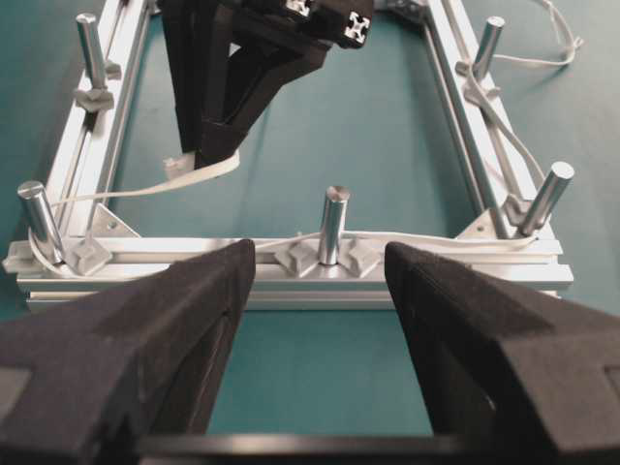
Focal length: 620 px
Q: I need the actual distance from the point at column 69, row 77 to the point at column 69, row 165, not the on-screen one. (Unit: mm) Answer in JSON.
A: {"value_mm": 131}
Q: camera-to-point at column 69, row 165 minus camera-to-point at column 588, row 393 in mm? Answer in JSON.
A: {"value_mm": 317}
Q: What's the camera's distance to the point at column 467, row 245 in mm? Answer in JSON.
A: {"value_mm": 361}
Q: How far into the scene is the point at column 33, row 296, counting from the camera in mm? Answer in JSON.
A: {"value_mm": 337}
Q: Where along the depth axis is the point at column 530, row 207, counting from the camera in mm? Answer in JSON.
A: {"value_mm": 358}
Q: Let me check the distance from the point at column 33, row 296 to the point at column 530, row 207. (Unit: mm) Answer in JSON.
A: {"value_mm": 285}
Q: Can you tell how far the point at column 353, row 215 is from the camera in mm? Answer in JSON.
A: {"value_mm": 408}
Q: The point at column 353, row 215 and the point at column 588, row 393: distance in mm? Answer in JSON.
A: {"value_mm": 338}
